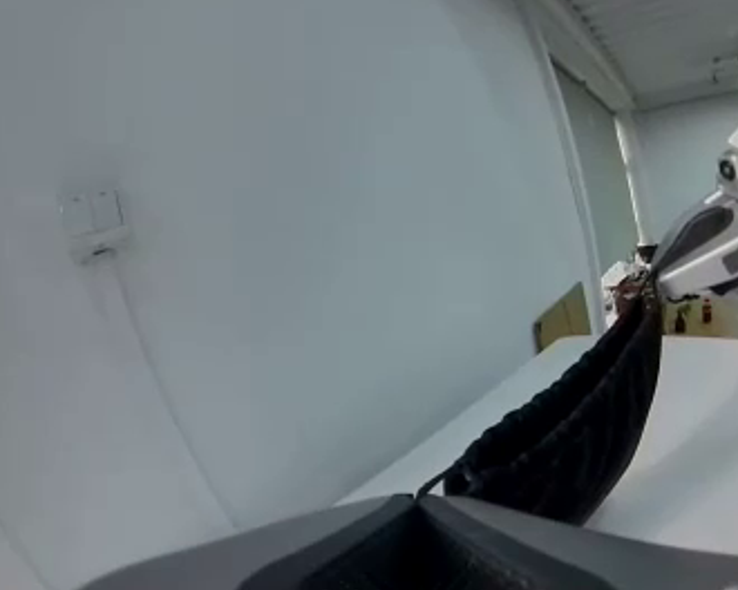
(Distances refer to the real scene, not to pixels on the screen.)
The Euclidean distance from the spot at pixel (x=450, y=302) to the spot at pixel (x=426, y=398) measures 24.9 centimetres.
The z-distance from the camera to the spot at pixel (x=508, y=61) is 123.5 centimetres.
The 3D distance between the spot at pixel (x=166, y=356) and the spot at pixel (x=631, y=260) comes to 444.7 centimetres.
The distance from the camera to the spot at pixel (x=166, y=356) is 44.4 centimetres.
